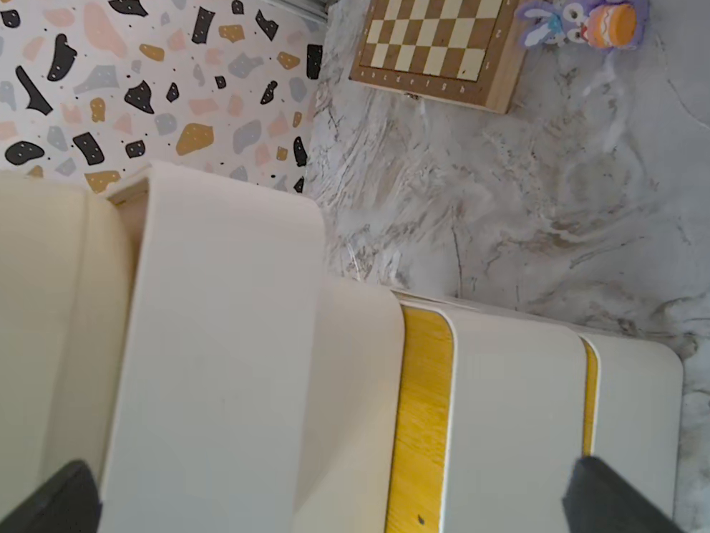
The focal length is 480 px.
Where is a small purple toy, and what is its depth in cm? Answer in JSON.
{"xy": [598, 17], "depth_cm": 31.9}
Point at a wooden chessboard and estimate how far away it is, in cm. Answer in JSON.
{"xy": [441, 38], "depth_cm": 46.6}
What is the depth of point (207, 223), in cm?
15.2
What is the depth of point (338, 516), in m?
0.188
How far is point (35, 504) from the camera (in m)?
0.079
